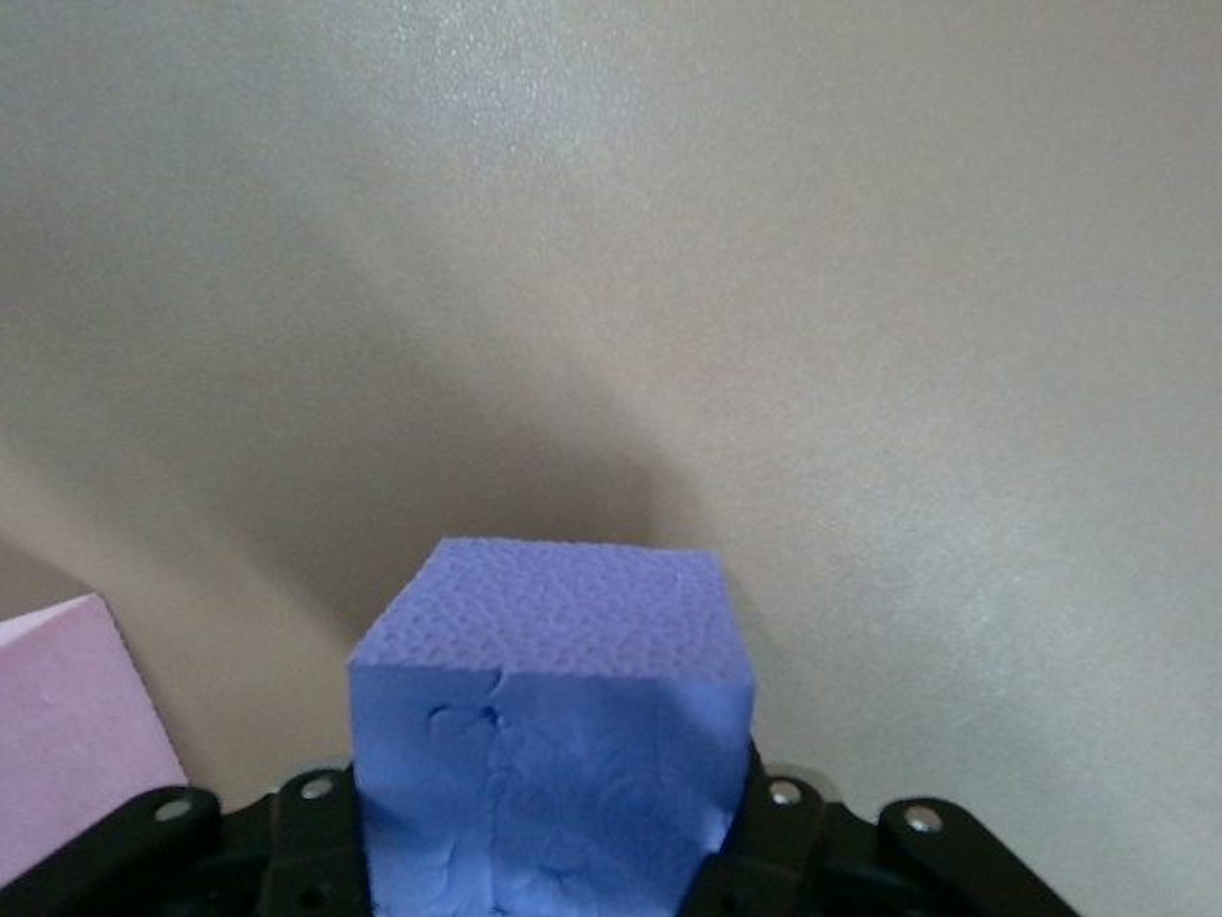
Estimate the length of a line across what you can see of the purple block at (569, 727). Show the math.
Actual span ≈ 5.7 cm
Opposite edges: (354, 727), (749, 727)
Span in the image = 749 − 354 = 395 px
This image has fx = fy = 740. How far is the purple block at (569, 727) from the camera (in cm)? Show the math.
Distance from the camera = focal length × actual span / span in the image = 740 × 5.7 / 395 = 10.7 cm
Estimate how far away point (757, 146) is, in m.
0.17
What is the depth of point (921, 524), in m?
0.18
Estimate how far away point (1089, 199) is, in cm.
16.5
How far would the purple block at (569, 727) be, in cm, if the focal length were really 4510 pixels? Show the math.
Distance from the camera = focal length × actual span / span in the image = 4510 × 5.7 / 395 = 65.1 cm
